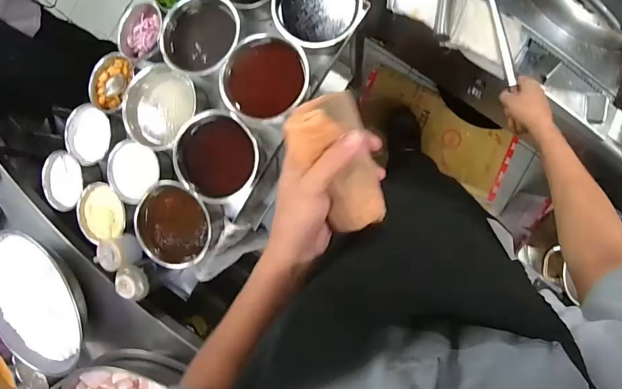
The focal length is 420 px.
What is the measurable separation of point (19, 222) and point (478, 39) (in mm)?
1026

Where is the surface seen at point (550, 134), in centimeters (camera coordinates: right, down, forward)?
(36.0, -8.0, 55.2)

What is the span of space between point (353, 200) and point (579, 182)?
34.0cm

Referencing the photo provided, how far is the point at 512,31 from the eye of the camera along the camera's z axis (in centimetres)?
69.1

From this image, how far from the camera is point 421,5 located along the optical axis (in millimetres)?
743

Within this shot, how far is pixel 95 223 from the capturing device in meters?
0.798

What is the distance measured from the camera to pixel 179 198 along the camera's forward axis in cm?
75.2

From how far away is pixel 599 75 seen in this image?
0.768 metres

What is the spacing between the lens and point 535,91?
0.607m

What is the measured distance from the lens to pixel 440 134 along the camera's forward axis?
1.524 meters

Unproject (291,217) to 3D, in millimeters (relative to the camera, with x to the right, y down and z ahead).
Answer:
(-17, 20, 376)

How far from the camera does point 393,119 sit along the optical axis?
5.026 ft

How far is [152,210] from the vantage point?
757 mm

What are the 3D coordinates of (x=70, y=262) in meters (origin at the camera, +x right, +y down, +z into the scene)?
(-0.527, 0.170, 0.802)
